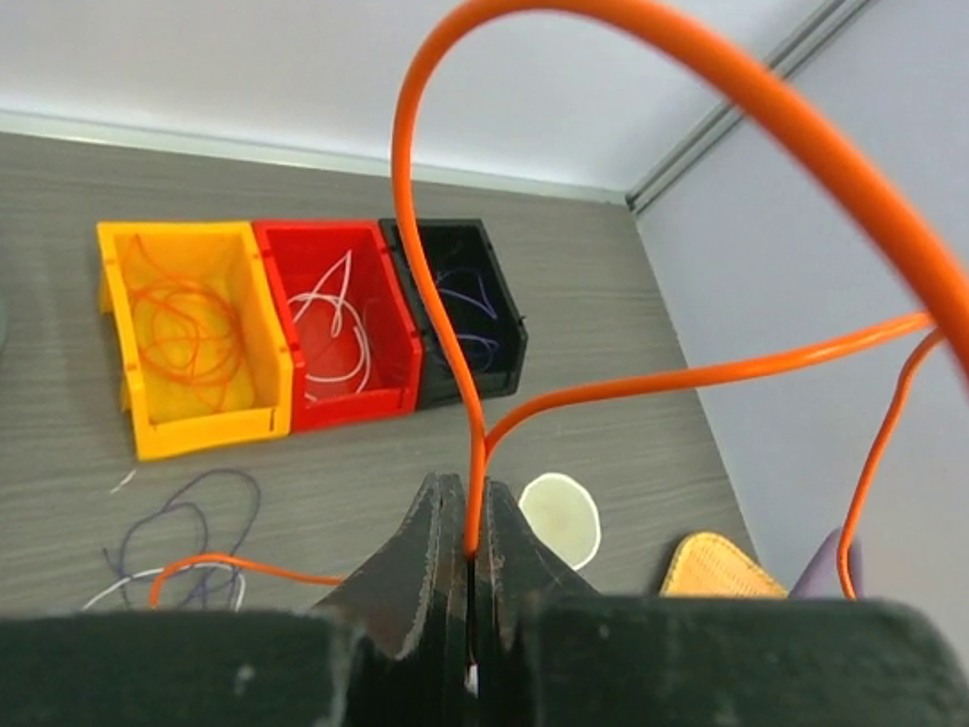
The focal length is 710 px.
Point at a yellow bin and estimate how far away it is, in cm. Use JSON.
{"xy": [185, 289], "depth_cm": 62.2}
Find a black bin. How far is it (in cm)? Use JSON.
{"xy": [488, 323], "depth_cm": 72.8}
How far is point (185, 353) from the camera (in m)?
0.603
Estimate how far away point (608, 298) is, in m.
0.901
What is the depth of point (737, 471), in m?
0.902
